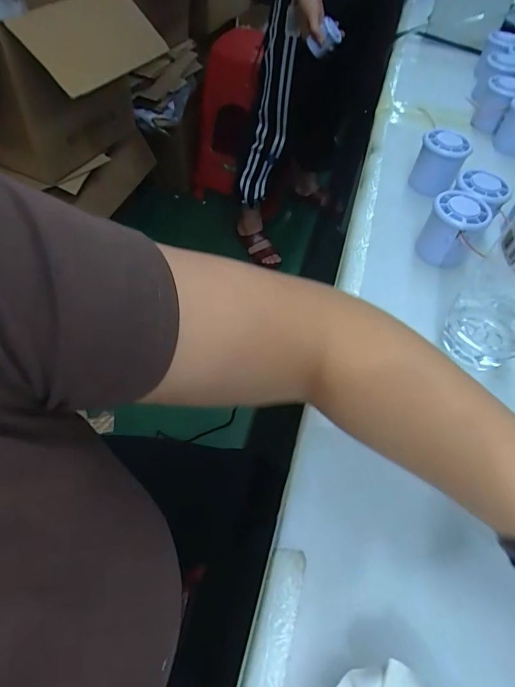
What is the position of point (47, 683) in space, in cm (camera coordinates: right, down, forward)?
(-7.0, 11.3, 13.9)

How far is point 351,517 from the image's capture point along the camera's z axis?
0.287 meters

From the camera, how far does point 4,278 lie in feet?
0.368

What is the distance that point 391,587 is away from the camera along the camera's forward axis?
263 millimetres

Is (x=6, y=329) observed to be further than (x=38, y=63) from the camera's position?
No

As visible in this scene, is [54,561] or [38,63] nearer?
[54,561]

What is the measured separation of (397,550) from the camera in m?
0.276

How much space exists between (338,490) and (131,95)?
1393 mm

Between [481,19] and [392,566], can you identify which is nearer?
[392,566]

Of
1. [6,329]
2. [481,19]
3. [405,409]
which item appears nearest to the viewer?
[6,329]

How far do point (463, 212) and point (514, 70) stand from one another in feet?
1.419

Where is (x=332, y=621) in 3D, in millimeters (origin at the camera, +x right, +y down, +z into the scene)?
(45, 165, 248)

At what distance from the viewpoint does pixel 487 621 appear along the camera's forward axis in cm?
25.5

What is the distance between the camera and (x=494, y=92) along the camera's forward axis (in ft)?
1.959

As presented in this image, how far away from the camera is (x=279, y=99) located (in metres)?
1.207

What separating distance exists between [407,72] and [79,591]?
0.941 m

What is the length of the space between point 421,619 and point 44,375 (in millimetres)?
260

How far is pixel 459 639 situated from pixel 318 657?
3.43 inches

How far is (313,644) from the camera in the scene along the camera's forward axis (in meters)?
0.241

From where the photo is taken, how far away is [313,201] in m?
1.713

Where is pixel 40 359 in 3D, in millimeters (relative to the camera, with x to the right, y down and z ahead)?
(-66, 5, 129)

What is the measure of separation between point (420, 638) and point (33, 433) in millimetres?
251

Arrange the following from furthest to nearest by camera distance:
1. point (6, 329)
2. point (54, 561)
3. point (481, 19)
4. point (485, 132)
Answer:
1. point (481, 19)
2. point (485, 132)
3. point (54, 561)
4. point (6, 329)
